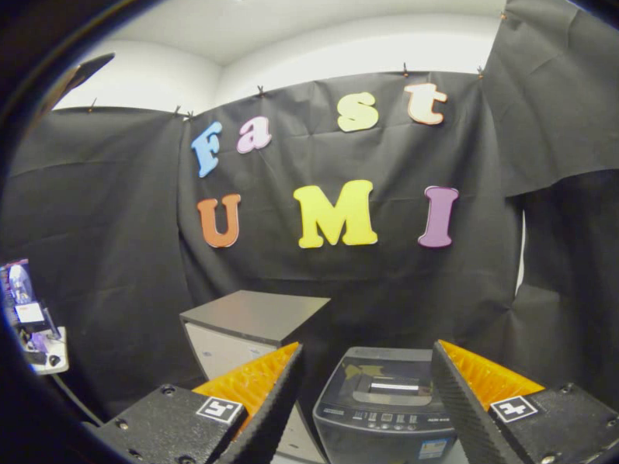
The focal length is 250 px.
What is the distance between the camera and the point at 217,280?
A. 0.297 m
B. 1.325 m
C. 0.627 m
B
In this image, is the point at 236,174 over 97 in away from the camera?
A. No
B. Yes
A
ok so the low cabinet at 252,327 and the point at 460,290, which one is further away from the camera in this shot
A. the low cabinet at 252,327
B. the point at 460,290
B
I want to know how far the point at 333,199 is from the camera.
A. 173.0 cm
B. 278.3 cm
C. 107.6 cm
C
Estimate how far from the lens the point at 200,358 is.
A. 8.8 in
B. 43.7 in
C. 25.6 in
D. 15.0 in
C
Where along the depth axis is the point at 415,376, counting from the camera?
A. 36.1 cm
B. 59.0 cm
B
